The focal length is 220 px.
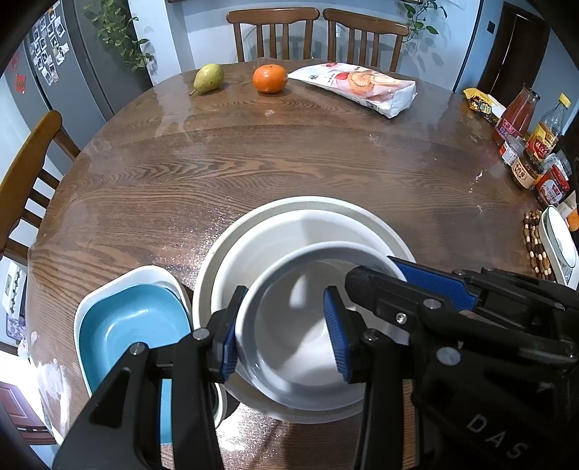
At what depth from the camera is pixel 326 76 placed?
315mm

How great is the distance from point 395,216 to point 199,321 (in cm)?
20.3

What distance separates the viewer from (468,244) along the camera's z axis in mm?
198

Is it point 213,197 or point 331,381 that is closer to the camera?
point 331,381

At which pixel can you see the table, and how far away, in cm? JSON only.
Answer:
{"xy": [290, 156], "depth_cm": 25.4}

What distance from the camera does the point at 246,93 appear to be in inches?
13.34

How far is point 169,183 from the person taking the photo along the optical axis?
0.779 ft

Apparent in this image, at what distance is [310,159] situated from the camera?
251 mm

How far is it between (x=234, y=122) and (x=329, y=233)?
254 millimetres

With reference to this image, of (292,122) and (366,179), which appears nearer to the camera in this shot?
(366,179)

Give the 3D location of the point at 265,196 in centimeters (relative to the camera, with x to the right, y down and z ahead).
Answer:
(-2.6, -4.1, 22.5)

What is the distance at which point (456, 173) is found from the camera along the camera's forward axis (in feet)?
0.826

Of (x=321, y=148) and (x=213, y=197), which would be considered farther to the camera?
(x=321, y=148)

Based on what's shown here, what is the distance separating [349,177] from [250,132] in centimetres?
14.8

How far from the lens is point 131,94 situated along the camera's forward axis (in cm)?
84.1

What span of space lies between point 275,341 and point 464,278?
0.344ft

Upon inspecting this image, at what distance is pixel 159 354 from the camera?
66mm

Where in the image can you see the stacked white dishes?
[311,208]

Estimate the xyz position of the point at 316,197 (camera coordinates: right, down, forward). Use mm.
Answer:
(18, -27, 149)
